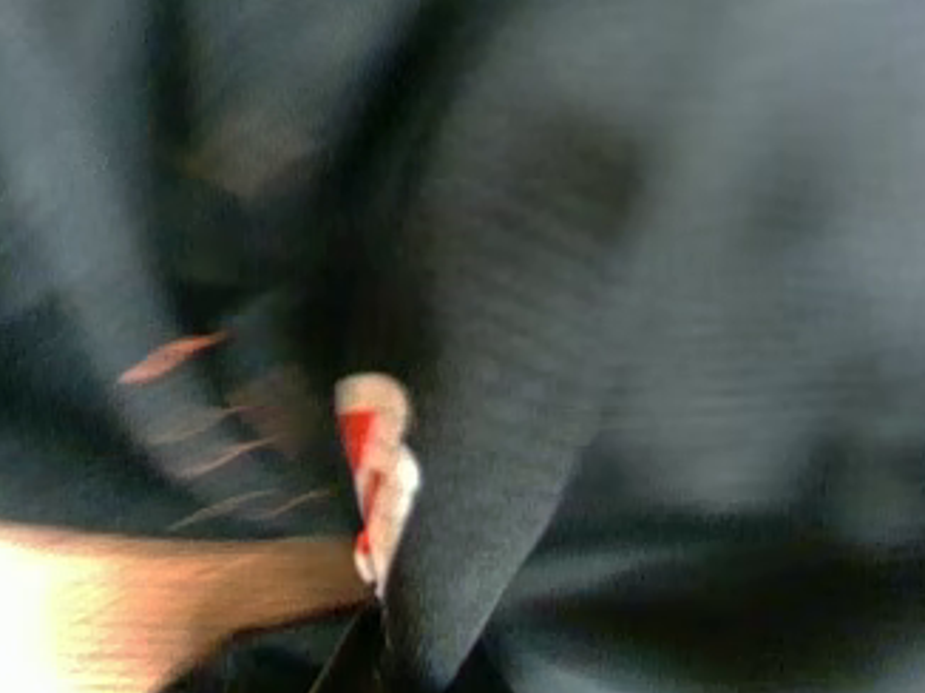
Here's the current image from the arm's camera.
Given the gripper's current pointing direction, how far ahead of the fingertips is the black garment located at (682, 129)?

4.7 centimetres

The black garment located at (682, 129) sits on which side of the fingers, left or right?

right

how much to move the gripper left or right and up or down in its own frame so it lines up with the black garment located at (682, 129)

3.4 centimetres to the right / 4.3 centimetres up

